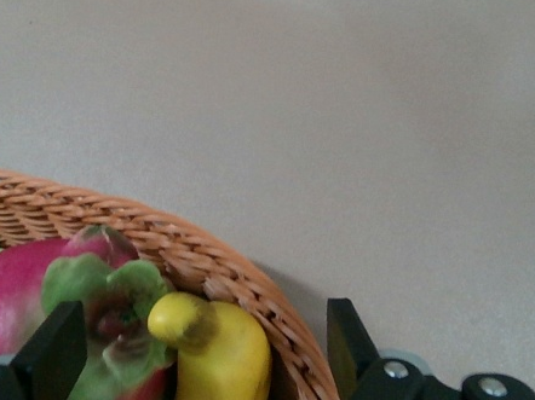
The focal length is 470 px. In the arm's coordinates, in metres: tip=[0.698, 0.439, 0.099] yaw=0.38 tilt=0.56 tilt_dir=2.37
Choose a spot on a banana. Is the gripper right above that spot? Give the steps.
Banana: at (219, 341)
Where the gripper would land: (212, 321)
Offset right in the picture ≈ 0.000 m
Offset up in the picture ≈ -0.006 m
Picture right, in the arm's axes = (cos(yaw), sin(yaw)) = (cos(0.38), sin(0.38)) = (0.929, 0.371)
Picture up, in the arm's axes = (-sin(yaw), cos(yaw)) = (-0.371, 0.929)
Move = offset right * picture right + offset up * picture up = 0.000 * (0.929, 0.371) + (-0.006) * (-0.371, 0.929) = (0.002, -0.006) m
Target = tip + move = (0.698, 0.439) + (0.002, -0.006) = (0.700, 0.433) m
Length of the move = sqrt(0.002^2 + (-0.006)^2) = 0.006 m
Lined up (within 0.02 m)? 0.006 < 0.02, so yes
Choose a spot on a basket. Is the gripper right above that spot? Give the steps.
Basket: at (12, 208)
Where the gripper would land: (212, 321)
Offset right in the picture ≈ -0.126 m
Offset up in the picture ≈ 0.062 m
Picture right, in the arm's axes = (cos(yaw), sin(yaw)) = (cos(0.38), sin(0.38)) = (0.929, 0.371)
Picture up, in the arm's axes = (-sin(yaw), cos(yaw)) = (-0.371, 0.929)
Move = offset right * picture right + offset up * picture up = -0.126 * (0.929, 0.371) + 0.062 * (-0.371, 0.929) = (-0.140, 0.011) m
Target = tip + move = (0.698, 0.439) + (-0.140, 0.011) = (0.558, 0.450) m
Length of the move = sqrt((-0.140)^2 + 0.011^2) = 0.140 m
Lined up (within 0.02 m)? 0.140 >= 0.02, so no
